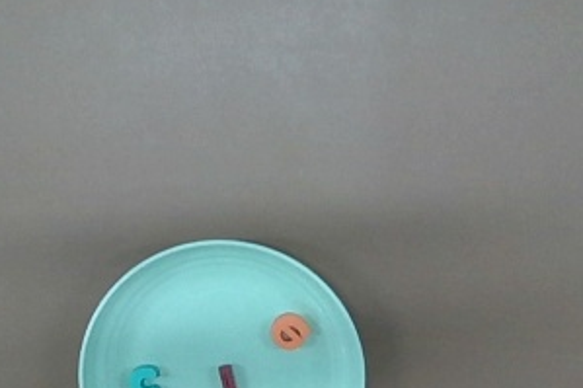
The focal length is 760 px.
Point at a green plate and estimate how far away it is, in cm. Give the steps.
Position in the image: (192, 310)
Opposite edges: (80, 376), (363, 376)
Apparent size = 363 - 80 = 283 px
Actual size ≈ 19.6 cm
Depth = focal length * actual size / apparent size = 760 * 19.6 / 283 = 52.6 cm
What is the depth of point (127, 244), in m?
0.534
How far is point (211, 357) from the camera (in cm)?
53.9
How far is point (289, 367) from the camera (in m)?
0.538
